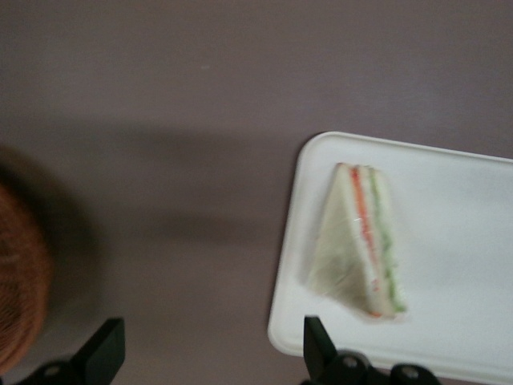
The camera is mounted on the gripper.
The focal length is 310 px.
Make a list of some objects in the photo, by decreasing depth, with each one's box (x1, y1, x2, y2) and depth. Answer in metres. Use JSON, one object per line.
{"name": "white tray", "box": [268, 132, 513, 384], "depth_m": 0.347}
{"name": "brown woven basket", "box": [0, 184, 52, 375], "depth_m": 0.309}
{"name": "wrapped sandwich", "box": [309, 164, 406, 318], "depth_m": 0.288}

